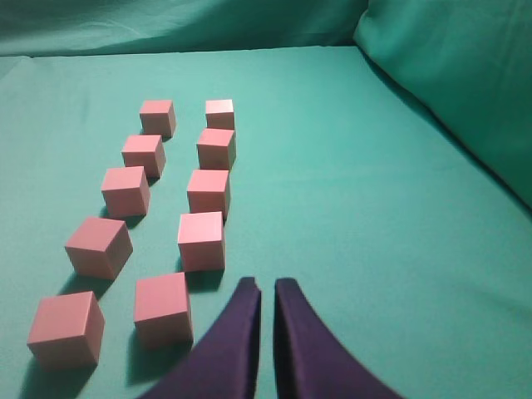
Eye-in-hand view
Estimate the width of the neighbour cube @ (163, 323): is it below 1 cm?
No.
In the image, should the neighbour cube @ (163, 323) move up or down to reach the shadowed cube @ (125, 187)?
Up.
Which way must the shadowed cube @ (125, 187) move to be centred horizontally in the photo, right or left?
Right.
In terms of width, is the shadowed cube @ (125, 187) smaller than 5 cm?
Yes.
